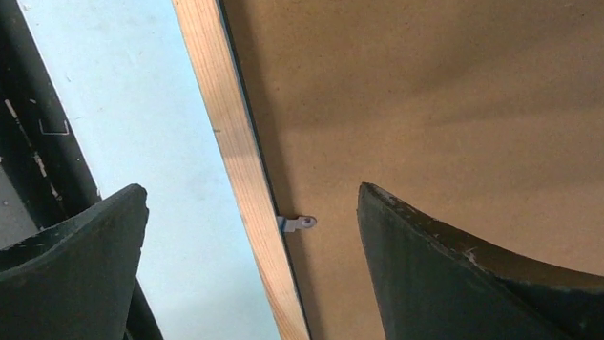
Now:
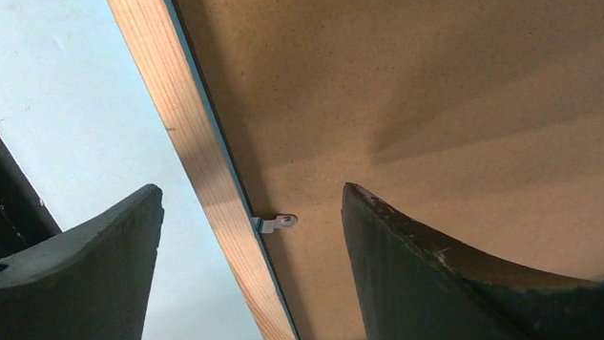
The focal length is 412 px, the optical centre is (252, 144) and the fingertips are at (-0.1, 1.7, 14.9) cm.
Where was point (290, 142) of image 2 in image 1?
[314, 150]
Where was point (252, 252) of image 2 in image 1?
[276, 248]
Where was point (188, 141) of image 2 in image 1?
[230, 143]
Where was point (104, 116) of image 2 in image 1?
[161, 119]
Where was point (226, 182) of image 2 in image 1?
[258, 182]
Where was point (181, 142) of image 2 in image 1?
[225, 144]
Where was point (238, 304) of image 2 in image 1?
[257, 302]
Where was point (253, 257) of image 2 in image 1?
[276, 252]
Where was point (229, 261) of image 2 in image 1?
[255, 254]
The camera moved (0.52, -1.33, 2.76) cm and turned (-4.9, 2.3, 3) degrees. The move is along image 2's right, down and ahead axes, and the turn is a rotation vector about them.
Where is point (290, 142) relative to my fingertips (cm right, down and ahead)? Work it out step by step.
In image 1: (314, 150)
Lens distortion: small
With the camera's turn undone = (314, 150) rotated by (4.9, -2.3, -3) degrees = (297, 112)
Parallax in y = 112 - 142 = -30 px
Pixels from centre = 112 - 144 = -32 px
Depth = (focal length * move down - pixels from centre * move ahead) / parallax = (412 * (-1.33) - (-32) * 2.76) / (-30) = (-547.96 - (-88.32)) / (-30) = -459.64 / (-30) = 15.3 cm
Right of the camera = (x - centre x) * depth / focal length = (290 - 252) * 15.3 / 412 = 1.4 cm
Down from the camera = (y - centre y) * depth / focal length = (142 - 144) * 15.3 / 412 = -0.1 cm
Offset = (right, down, depth) - fingertips = (1.4, -0.1, 15.3) - (-0.1, 1.7, 14.9) = (1.5, -1.8, 0.4) cm
Is that point where the fingertips would close? no
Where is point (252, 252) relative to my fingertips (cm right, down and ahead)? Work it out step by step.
In image 1: (276, 248)
Lens distortion: small
With the camera's turn undone = (276, 248) rotated by (4.9, -2.3, -3) degrees = (264, 210)
Parallax in y = 210 - 252 = -42 px
Pixels from centre = 210 - 144 = 66 px
Depth = (focal length * move down - pixels from centre * move ahead) / parallax = (412 * (-1.33) - 66 * 2.76) / (-42) = (-547.96 - 182.16) / (-42) = -730.12 / (-42) = 17.4 cm
Right of the camera = (x - centre x) * depth / focal length = (252 - 252) * 17.4 / 412 = 0.0 cm
Down from the camera = (y - centre y) * depth / focal length = (252 - 144) * 17.4 / 412 = 4.6 cm
Offset = (right, down, depth) - fingertips = (0.0, 4.6, 17.4) - (-0.1, 1.7, 14.9) = (0.1, 2.9, 2.5) cm
Is that point where the fingertips would close? no
